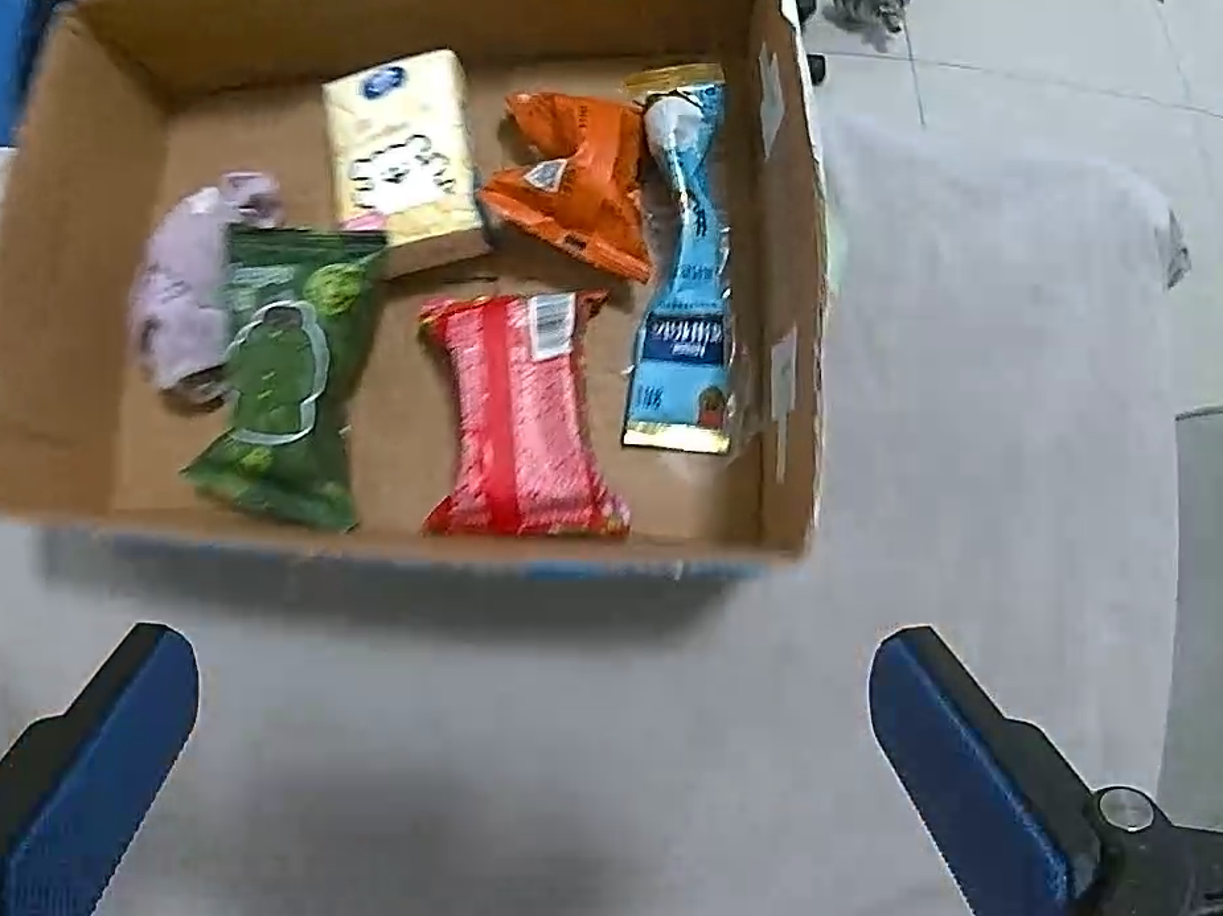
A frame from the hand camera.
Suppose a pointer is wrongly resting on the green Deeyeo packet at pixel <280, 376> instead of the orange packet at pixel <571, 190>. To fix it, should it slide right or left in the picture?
Right
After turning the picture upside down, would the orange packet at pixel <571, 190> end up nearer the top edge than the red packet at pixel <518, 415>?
No
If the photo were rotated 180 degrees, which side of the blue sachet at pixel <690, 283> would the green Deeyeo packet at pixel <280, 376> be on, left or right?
Right
